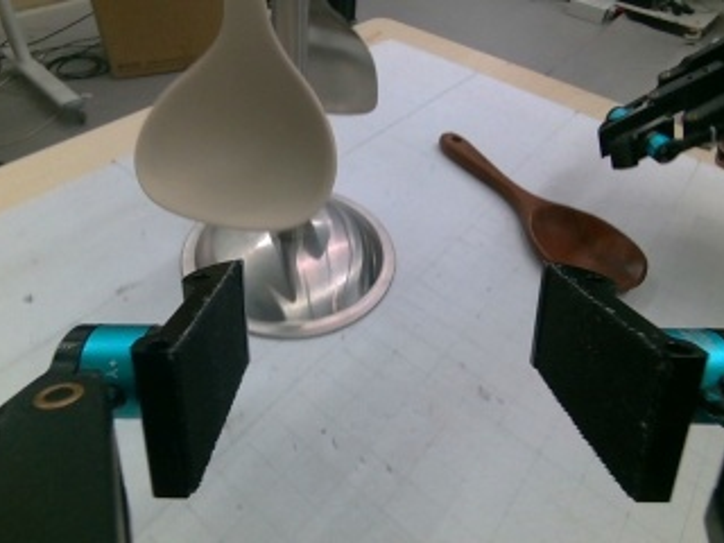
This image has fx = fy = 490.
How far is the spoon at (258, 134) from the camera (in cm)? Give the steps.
Real size: about 7.3 cm
Endpoints: (176, 79), (332, 185)
Apparent size = sqrt((332 - 176)^2 + (185 - 79)^2) = 189 px
Depth = focal length * real size / apparent size = 490 * 7.3 / 189 = 18.9 cm
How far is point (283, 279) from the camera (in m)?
0.324
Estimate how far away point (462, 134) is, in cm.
47.9
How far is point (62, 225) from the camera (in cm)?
35.1
